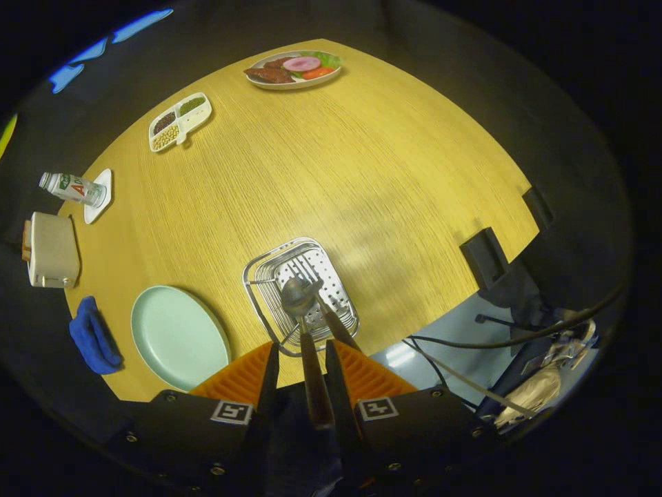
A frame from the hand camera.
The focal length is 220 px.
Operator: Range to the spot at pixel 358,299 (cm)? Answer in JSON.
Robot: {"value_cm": 25.2}
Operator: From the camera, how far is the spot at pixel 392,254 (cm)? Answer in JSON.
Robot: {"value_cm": 25.9}
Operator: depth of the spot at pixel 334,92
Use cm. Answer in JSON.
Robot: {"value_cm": 31.0}
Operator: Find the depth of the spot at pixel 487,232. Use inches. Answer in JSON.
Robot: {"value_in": 9.2}
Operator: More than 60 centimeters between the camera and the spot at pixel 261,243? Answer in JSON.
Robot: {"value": false}
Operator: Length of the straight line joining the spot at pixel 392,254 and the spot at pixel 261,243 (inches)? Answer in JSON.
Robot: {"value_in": 6.4}
